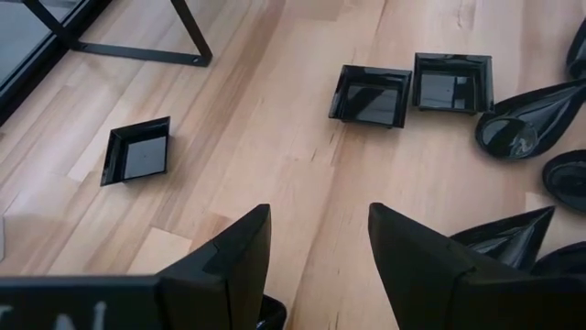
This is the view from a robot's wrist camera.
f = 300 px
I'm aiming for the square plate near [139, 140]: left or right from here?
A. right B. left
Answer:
B. left
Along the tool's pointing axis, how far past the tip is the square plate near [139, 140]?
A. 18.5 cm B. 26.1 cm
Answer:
A. 18.5 cm
